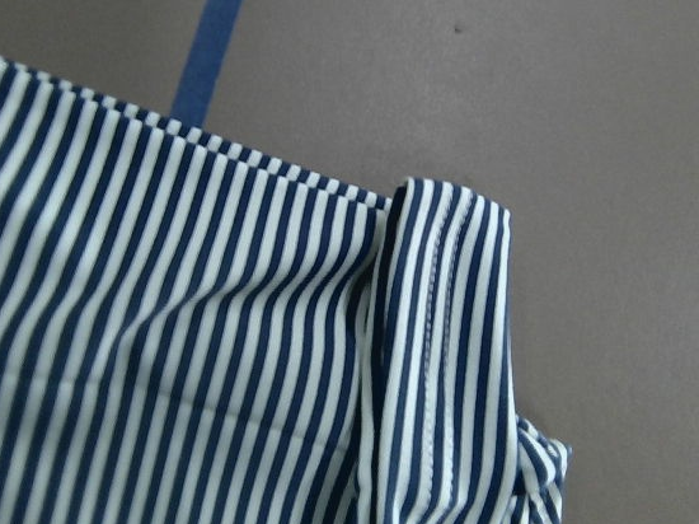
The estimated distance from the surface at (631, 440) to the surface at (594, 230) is 7.5 cm.
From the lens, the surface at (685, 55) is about 22.8 cm away.
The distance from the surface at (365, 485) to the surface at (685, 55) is 19.9 cm.
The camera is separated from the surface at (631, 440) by 21.0 cm.
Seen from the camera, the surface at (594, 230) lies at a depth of 21.0 cm.
